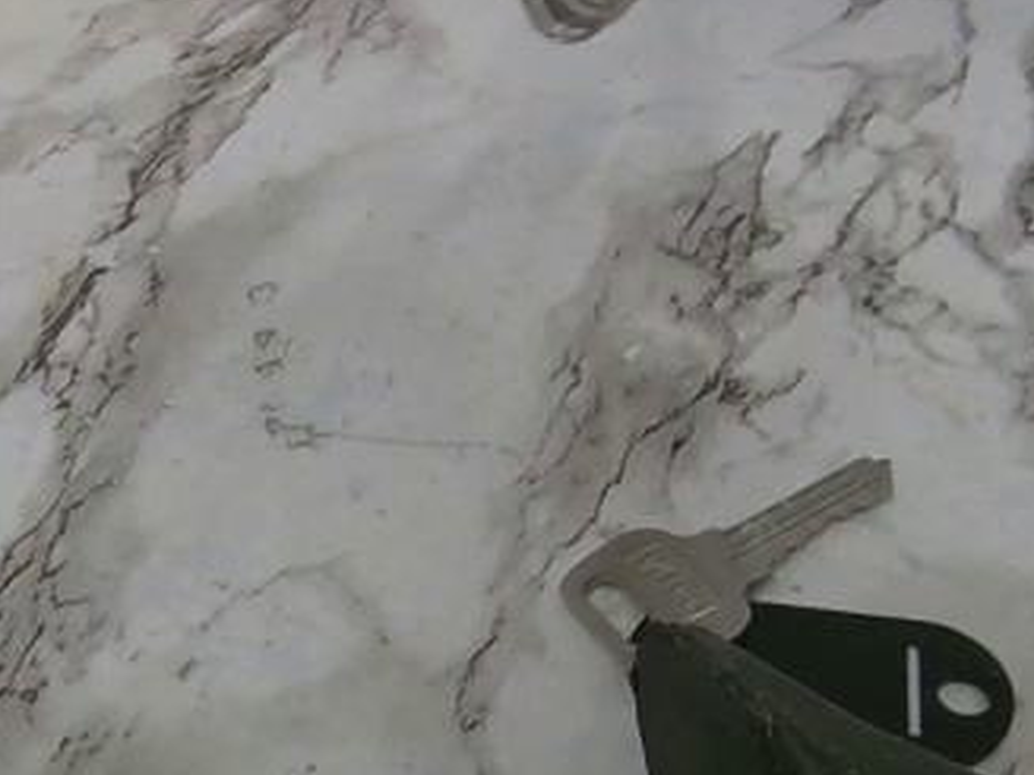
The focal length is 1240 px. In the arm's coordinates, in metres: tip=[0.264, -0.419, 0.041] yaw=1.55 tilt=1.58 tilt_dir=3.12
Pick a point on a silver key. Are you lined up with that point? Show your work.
Silver key: pixel (690, 580)
Where the gripper would land if it went straight down: (333, 763)
Gap right in the picture ≈ 0.052 m
Gap up in the picture ≈ 0.022 m
Picture right, in the arm's axes = (cos(yaw), sin(yaw)) = (cos(1.55), sin(1.55)) = (0.021, 1.000)
Picture up, in the arm's axes = (-sin(yaw), cos(yaw)) = (-1.000, 0.021)
Move = gap right * picture right + gap up * picture up = 0.052 * (0.021, 1.000) + 0.022 * (-1.000, 0.021) = (-0.021, 0.052) m
New position = tip + move = (0.264, -0.419) + (-0.021, 0.052) = (0.243, -0.367) m
Distance to move = sqrt((-0.021)^2 + 0.052^2) = 0.056 m
Lined up (within 0.02 m)? 0.056 >= 0.02, so no
